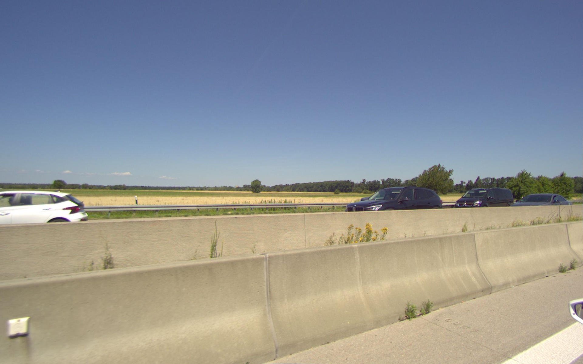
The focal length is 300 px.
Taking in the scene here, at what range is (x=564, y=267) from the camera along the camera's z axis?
5.67m

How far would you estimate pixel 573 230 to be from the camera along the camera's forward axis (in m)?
6.62

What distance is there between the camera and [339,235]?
19.5ft

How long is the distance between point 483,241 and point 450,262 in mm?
963

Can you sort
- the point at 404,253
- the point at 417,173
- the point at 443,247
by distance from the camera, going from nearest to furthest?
1. the point at 404,253
2. the point at 443,247
3. the point at 417,173

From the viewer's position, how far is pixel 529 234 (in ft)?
18.3

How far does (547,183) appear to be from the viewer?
5909cm

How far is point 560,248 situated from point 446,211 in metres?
2.40

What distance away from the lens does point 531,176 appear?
6008 cm

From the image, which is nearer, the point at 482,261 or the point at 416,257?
the point at 416,257

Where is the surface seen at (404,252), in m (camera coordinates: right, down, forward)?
(1.40, 0.83, 3.78)

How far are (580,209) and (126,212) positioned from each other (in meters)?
18.1

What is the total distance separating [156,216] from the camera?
175 inches

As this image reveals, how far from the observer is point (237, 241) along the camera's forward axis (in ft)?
16.1

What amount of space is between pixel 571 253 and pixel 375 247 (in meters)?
5.42

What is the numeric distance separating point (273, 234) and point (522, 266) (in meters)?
4.24

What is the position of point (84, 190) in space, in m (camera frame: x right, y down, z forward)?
(-6.80, 0.18, 9.72)

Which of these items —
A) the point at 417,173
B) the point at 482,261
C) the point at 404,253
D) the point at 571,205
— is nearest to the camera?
the point at 404,253

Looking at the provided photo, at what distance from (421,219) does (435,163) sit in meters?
69.0

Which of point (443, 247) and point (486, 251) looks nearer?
point (443, 247)

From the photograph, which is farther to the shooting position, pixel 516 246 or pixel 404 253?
pixel 516 246

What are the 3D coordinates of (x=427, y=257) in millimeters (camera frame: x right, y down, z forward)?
(1785, 946, 3993)

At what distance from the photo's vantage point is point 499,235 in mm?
5020
